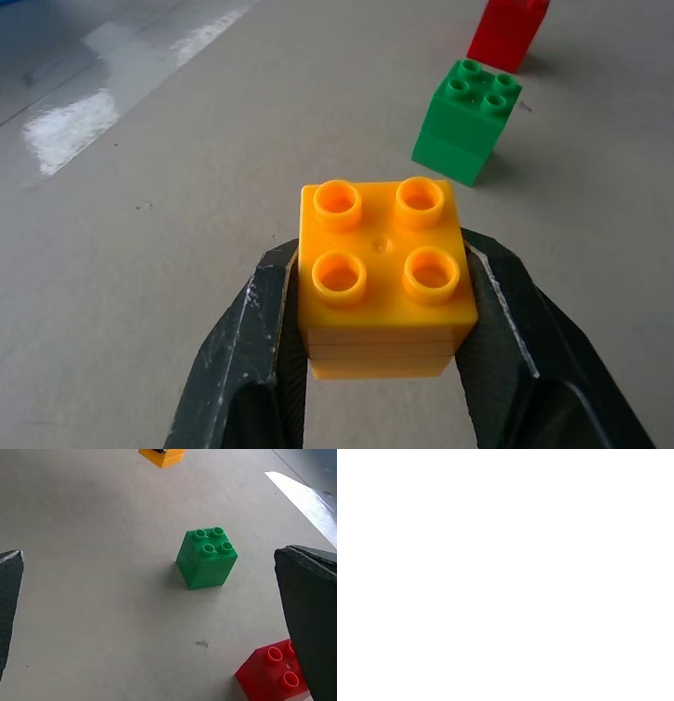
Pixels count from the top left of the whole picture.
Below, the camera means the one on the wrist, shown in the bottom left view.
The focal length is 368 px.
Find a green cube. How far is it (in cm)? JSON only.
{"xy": [207, 557], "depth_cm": 25.5}
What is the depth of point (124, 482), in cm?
35.0
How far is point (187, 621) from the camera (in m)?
0.26
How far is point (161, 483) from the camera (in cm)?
35.6
